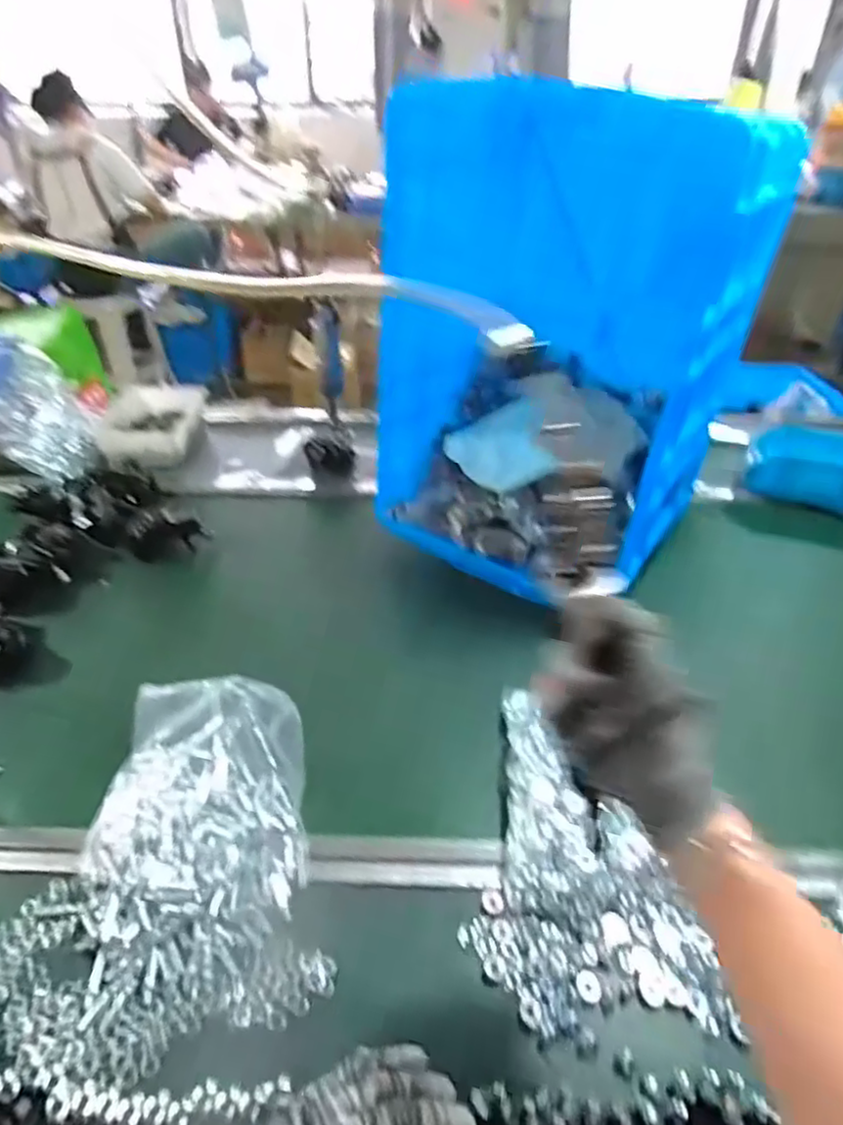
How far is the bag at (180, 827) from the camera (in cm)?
58.2
